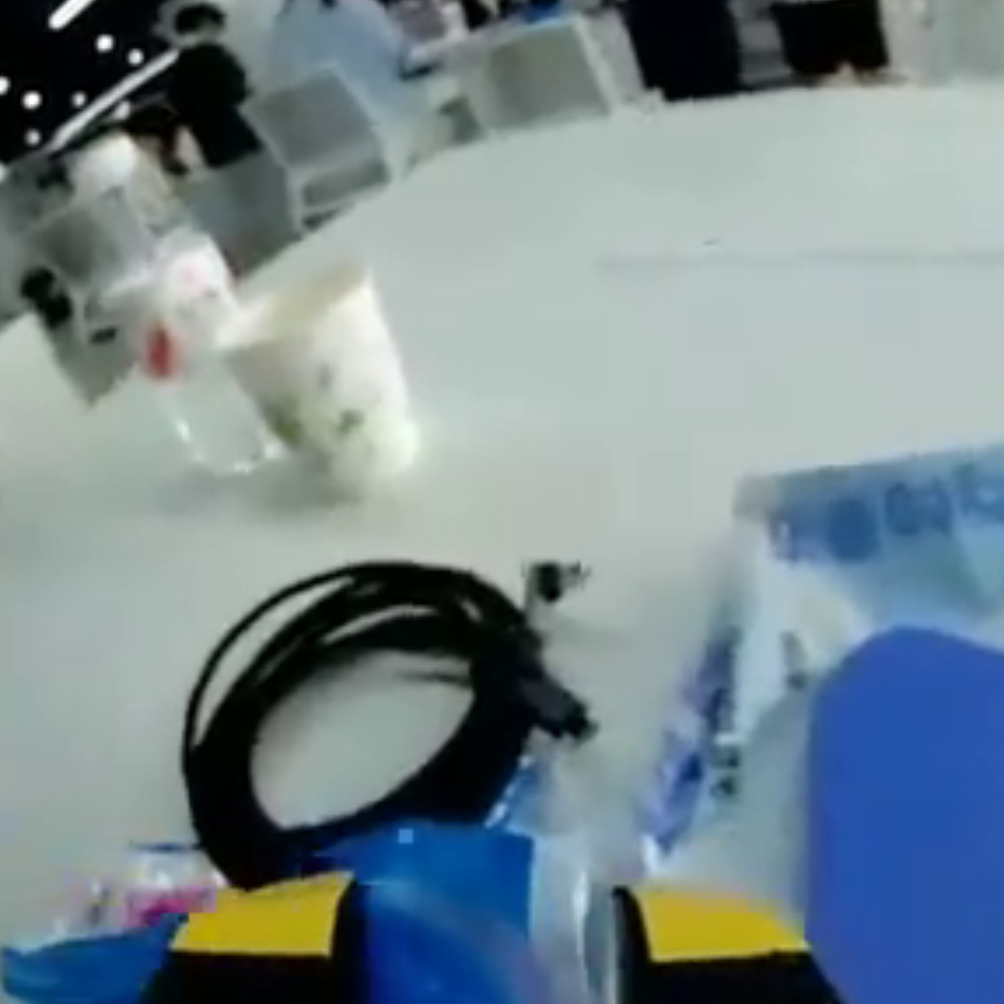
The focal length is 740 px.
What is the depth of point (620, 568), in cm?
21.6
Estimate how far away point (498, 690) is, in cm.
17.4
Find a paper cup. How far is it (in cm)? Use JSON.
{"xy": [309, 348], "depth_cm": 25.2}
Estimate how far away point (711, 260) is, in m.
0.368
